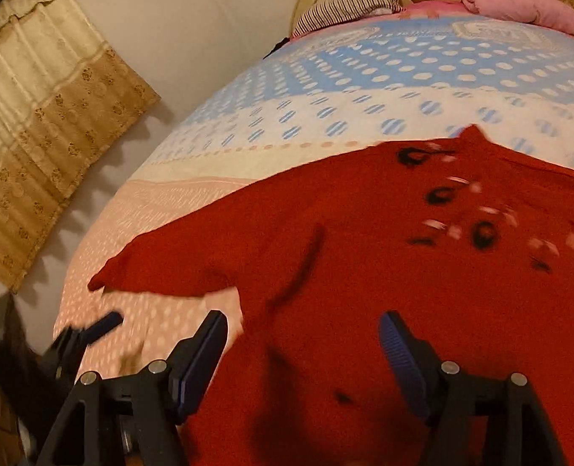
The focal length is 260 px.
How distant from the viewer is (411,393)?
0.218ft

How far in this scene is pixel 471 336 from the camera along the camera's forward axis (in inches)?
4.22

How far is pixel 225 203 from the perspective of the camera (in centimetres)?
30.1

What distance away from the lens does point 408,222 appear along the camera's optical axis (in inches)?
6.89

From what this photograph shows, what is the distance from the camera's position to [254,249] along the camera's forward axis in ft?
0.720

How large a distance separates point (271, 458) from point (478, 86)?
45.5 centimetres

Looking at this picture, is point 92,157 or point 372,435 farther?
point 92,157

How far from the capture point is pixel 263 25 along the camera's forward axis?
5.016 feet

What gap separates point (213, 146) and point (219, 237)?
0.276 metres

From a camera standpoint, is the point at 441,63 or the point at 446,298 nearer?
the point at 446,298

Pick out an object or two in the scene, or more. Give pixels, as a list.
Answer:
- beige curtain (37, 133)

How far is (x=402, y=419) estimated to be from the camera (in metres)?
0.097

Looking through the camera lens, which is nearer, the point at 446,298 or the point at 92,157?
the point at 446,298

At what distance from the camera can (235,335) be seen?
0.188 m

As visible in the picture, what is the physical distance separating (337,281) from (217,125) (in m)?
0.510

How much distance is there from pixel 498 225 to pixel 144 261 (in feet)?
1.290

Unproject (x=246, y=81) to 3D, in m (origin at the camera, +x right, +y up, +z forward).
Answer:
(-0.152, 0.545, 0.813)

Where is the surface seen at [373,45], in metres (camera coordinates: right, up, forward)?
(0.210, 0.486, 0.512)
